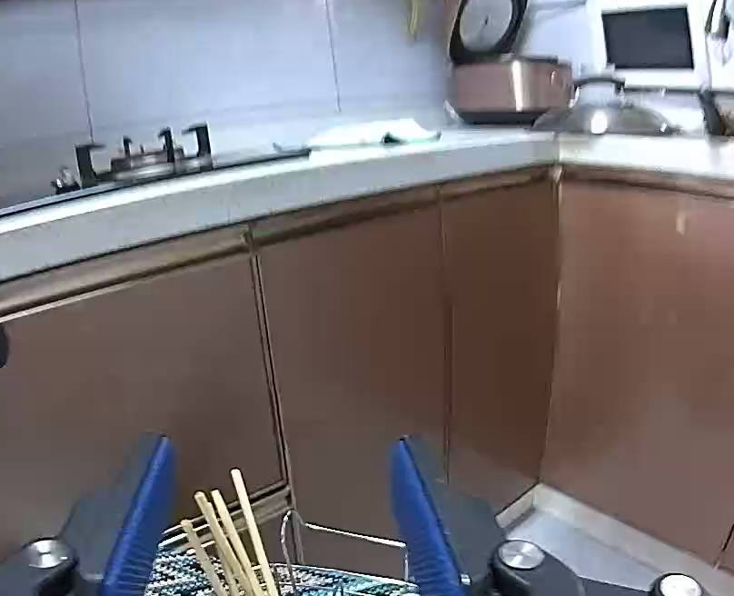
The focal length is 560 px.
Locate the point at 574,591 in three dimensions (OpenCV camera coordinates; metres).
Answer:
(0.033, 0.043, 0.072)

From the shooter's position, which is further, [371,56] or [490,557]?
[371,56]

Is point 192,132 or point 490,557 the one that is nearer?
point 490,557

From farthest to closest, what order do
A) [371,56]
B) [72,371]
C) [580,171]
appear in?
1. [371,56]
2. [580,171]
3. [72,371]

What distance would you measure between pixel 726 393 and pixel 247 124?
3.503 ft

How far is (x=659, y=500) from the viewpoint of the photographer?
0.91 m

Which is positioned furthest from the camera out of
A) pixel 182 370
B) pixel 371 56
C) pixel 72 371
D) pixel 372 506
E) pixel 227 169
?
pixel 371 56

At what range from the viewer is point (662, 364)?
86.2 centimetres

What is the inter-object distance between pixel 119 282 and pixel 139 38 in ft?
2.34

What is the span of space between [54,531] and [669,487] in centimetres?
98.3

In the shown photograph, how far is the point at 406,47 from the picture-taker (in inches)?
54.61

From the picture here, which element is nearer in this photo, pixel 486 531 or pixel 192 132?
pixel 486 531

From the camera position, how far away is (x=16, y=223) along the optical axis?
1.404ft

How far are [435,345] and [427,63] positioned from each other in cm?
94.8

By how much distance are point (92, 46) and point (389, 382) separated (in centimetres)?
82.4

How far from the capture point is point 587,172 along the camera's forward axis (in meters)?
0.89

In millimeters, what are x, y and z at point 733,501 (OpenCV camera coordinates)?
(657, 345, 781)

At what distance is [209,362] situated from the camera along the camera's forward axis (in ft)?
1.89

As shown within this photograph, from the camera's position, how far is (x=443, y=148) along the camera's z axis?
2.392ft

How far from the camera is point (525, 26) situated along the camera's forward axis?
1.44 metres

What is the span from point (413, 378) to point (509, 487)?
44.5 centimetres

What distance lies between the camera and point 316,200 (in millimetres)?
614

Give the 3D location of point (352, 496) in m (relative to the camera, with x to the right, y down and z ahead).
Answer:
(-0.015, 0.284, 0.770)
